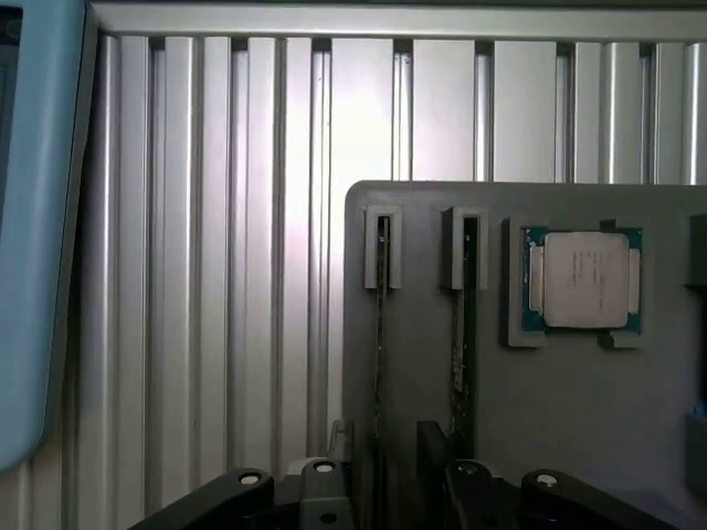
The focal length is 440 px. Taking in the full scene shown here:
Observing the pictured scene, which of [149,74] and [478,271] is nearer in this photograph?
[478,271]

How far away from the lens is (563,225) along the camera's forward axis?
0.203 meters

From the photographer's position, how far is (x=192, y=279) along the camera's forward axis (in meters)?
0.212

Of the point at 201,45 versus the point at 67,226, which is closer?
the point at 67,226

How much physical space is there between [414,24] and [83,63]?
0.153m

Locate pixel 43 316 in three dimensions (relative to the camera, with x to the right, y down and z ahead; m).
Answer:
(-0.127, 0.019, 0.177)

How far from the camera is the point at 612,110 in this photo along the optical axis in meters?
0.211

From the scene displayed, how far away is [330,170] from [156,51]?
106 mm

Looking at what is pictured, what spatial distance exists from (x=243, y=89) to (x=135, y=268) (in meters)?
0.103

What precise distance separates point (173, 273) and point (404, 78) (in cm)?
14.8

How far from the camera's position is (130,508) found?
0.210 meters

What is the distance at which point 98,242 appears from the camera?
0.210 m

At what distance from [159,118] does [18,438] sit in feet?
0.504

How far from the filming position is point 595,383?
203mm

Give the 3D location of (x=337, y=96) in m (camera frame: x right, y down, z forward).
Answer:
(-0.007, -0.085, 0.212)

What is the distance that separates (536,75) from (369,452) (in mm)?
199

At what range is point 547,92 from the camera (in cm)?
21.1

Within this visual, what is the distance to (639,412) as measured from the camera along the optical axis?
0.203 m

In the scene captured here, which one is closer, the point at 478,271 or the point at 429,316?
the point at 478,271

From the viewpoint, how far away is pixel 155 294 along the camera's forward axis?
213 millimetres

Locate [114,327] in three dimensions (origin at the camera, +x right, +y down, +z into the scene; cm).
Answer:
(-11.6, 2.8, 21.1)
